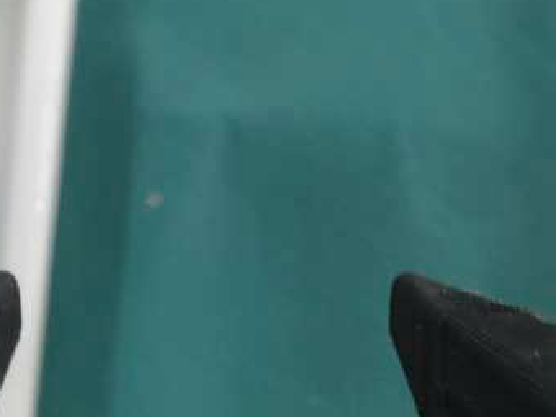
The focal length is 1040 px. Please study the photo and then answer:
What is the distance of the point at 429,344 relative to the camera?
0.145 meters

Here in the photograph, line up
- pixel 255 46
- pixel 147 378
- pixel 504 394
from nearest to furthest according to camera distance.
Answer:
pixel 504 394 → pixel 147 378 → pixel 255 46

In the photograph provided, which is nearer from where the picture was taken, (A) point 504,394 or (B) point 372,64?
(A) point 504,394

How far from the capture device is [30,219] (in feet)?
0.688

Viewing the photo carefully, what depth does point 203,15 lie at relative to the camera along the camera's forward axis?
269mm

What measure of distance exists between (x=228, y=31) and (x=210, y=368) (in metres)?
0.086

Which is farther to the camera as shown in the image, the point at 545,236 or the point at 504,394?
the point at 545,236

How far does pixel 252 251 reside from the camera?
257mm

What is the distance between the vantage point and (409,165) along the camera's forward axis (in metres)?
0.266

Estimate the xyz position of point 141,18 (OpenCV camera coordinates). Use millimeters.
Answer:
(-35, -49, 267)

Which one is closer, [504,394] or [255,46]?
[504,394]

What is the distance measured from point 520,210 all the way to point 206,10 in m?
0.094

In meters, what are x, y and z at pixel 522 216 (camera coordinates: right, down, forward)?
(0.060, 0.002, 0.266)

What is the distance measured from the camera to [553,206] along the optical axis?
26.7cm

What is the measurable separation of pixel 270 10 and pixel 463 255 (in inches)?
3.12

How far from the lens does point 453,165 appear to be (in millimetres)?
267

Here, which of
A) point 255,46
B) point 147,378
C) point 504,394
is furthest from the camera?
point 255,46

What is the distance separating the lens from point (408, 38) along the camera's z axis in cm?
27.3

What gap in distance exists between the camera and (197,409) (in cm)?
24.7

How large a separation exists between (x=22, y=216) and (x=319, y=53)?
9.6 centimetres

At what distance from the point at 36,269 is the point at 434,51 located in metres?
0.122

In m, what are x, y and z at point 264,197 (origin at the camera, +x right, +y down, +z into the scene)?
(-0.003, -0.003, 0.260)

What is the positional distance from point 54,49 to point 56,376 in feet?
0.257
